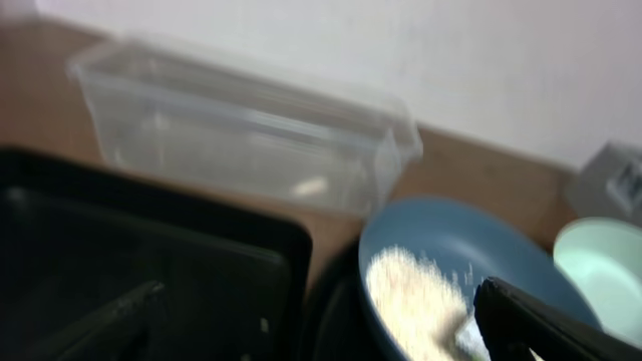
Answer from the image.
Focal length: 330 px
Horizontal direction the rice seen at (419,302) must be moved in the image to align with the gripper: left.
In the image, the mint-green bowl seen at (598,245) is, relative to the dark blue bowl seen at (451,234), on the right.
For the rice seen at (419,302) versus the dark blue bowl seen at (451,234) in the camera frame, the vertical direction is down.
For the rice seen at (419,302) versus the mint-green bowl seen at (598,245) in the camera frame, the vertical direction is down.
